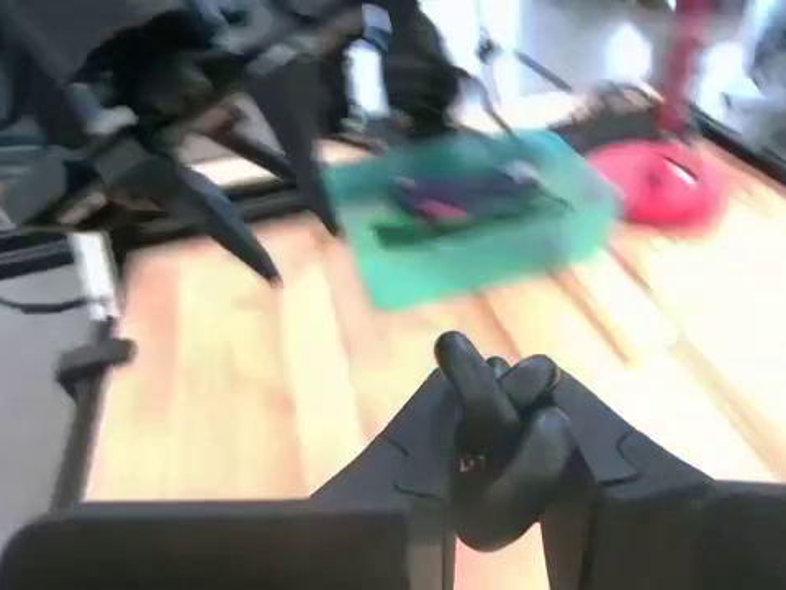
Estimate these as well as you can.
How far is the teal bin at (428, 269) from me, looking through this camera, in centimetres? Approximately 45.4cm
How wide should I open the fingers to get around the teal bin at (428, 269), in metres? Approximately 0.264m
